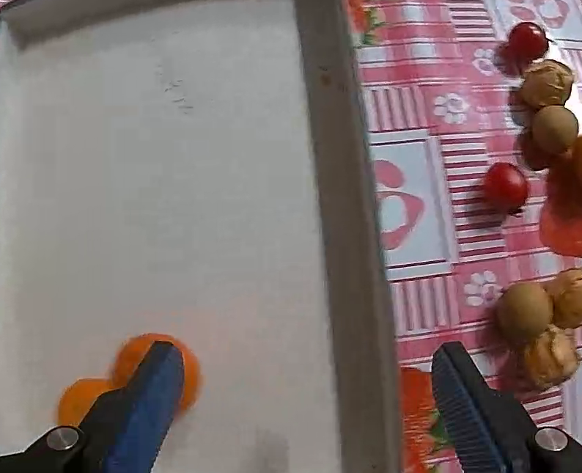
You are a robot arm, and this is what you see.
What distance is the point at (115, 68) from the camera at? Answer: Depth: 235 mm.
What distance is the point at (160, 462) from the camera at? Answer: Depth: 200 mm.
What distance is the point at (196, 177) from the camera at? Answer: Depth: 221 mm.
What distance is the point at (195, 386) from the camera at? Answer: Depth: 187 mm.
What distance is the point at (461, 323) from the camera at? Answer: Depth: 203 mm.
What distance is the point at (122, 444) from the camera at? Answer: Depth: 76 mm.
